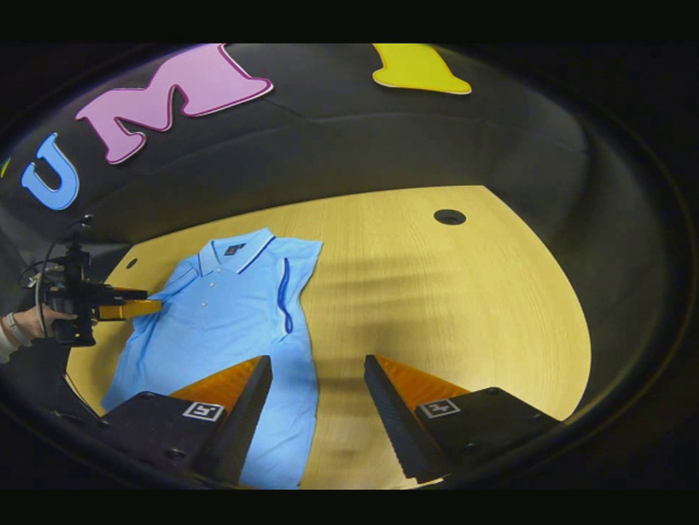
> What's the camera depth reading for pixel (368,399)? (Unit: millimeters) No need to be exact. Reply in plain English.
Estimated at 188 millimeters.
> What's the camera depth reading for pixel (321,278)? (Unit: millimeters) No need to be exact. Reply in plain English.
Estimated at 314 millimeters.
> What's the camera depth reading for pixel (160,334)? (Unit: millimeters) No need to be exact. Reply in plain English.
Estimated at 250 millimeters.
